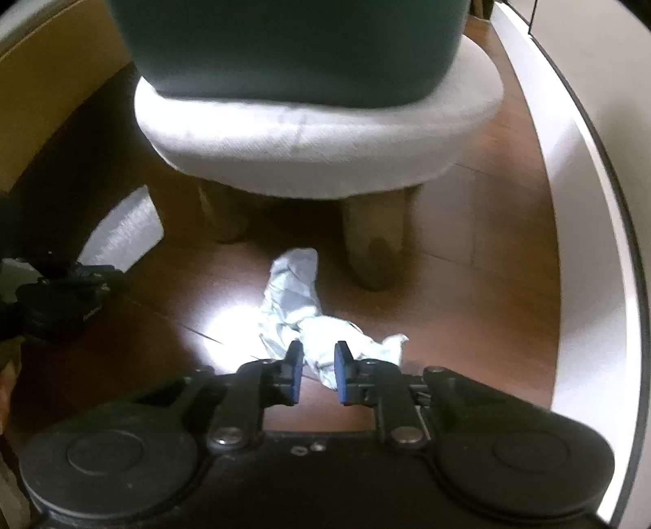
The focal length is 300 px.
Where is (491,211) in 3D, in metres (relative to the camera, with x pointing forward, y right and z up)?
(0.314, 0.201, 0.080)

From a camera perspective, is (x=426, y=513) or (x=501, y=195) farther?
(x=501, y=195)

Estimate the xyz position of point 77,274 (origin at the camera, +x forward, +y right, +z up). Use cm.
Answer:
(21.3, -22.5, 0.4)

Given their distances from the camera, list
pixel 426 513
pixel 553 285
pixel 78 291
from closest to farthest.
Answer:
pixel 426 513 < pixel 78 291 < pixel 553 285

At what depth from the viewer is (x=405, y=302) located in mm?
278

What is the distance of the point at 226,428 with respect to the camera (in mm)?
58

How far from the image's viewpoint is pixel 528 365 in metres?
0.236

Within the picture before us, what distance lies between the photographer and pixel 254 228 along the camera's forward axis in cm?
32.1

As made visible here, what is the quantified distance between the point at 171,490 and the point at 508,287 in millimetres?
324

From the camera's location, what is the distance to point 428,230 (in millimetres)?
308

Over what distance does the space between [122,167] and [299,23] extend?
1.388 ft

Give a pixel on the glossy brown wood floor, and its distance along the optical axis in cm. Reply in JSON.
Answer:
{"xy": [468, 285], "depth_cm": 27.9}

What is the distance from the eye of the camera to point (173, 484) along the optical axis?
39 millimetres

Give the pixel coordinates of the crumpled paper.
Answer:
(293, 293)

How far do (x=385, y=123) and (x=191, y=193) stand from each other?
28.5cm

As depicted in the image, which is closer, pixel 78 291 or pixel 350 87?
pixel 350 87

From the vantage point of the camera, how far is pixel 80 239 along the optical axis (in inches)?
13.03

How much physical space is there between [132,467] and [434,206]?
0.344m

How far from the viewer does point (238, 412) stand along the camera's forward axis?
0.066 metres
